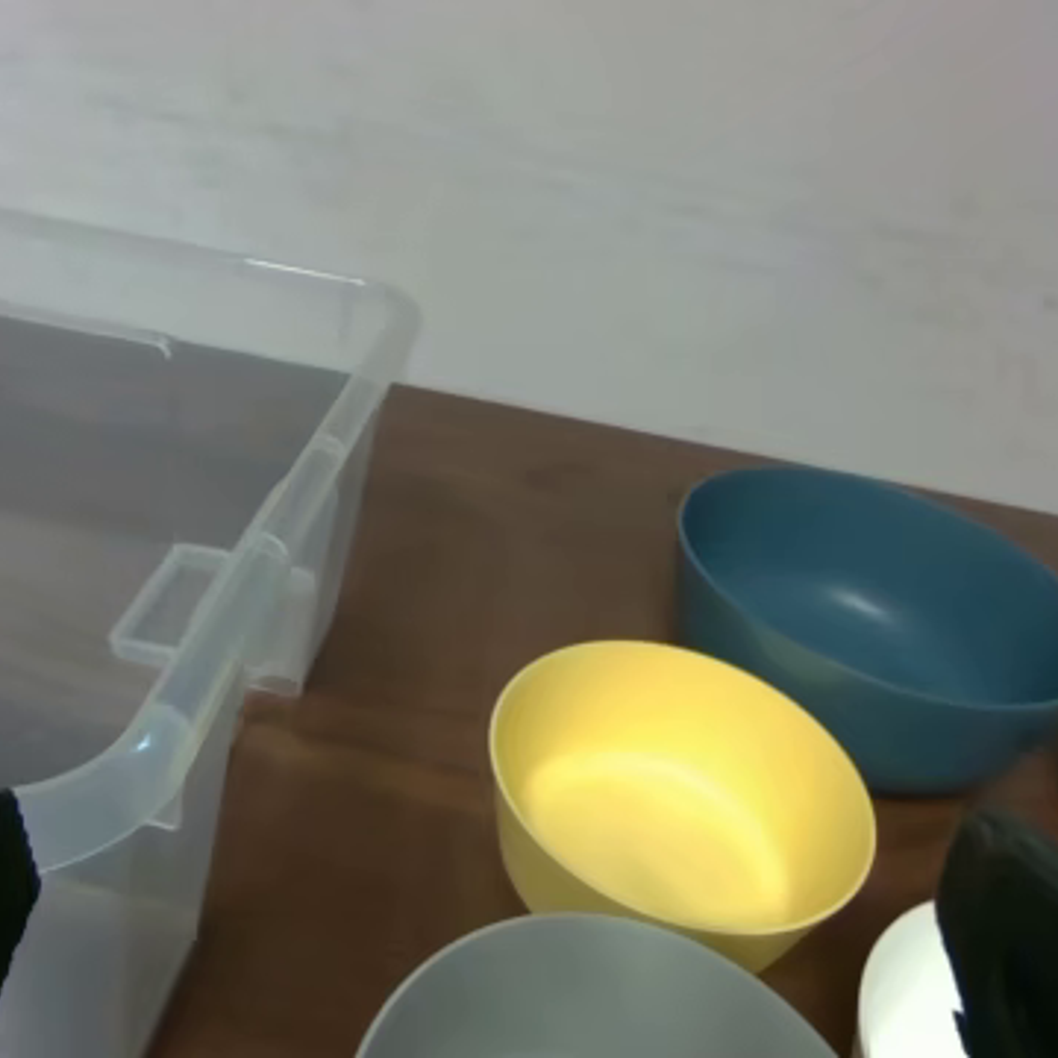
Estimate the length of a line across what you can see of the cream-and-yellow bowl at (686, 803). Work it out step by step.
True size: about 11.7 cm
Opposite edges: (491, 747), (873, 852)
Apparent size = sqrt((873 - 491)^2 + (852 - 747)^2) = 396 px
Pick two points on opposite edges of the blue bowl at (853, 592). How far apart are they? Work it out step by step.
True size: about 16.2 cm
Opposite edges: (707, 481), (1041, 741)
Apparent size = sqrt((1041 - 707)^2 + (741 - 481)^2) = 423 px
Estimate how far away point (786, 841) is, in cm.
31.9
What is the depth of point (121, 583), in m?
0.38
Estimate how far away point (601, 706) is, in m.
0.34
